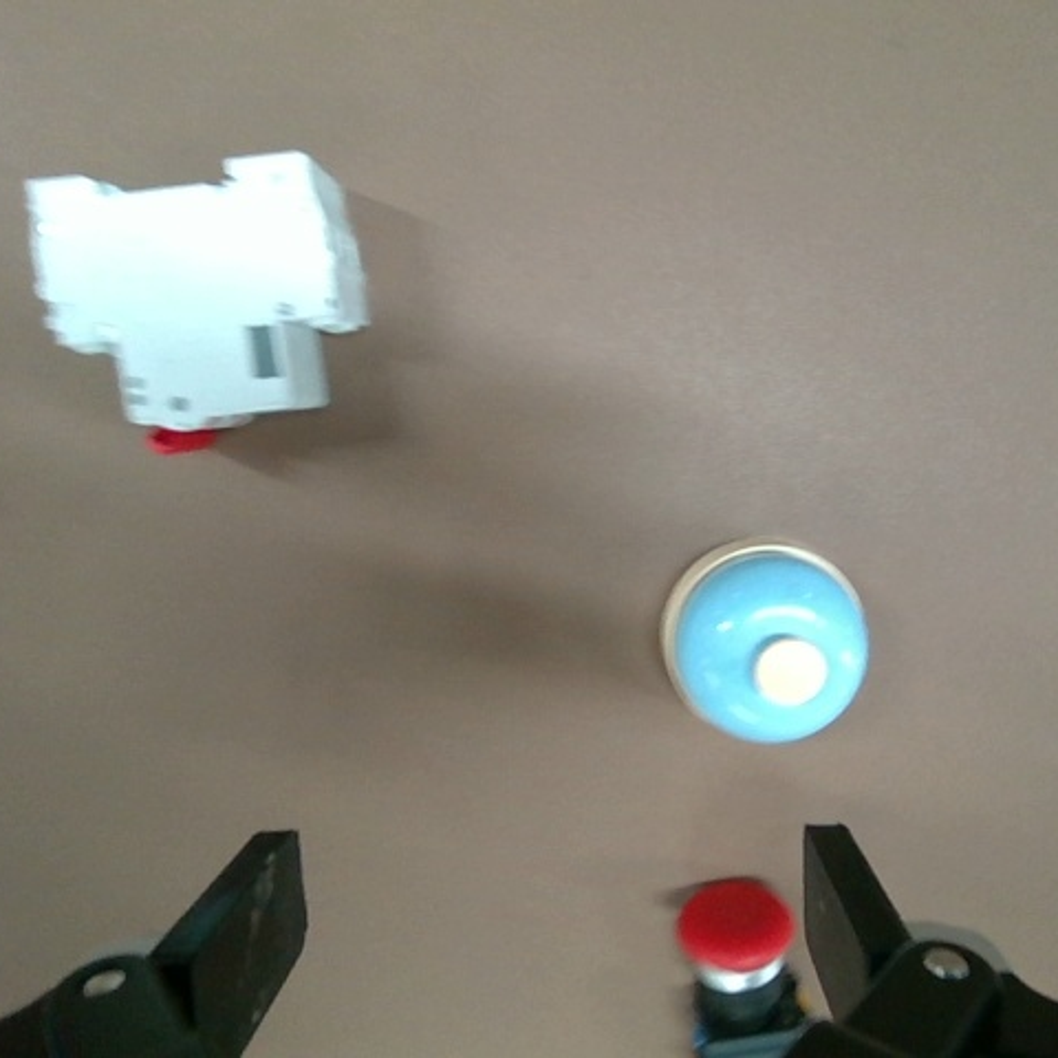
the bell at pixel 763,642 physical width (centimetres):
6.1
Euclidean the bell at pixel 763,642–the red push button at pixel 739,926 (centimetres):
9.9
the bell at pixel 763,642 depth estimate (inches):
9.6
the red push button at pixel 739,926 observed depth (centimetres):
27.3
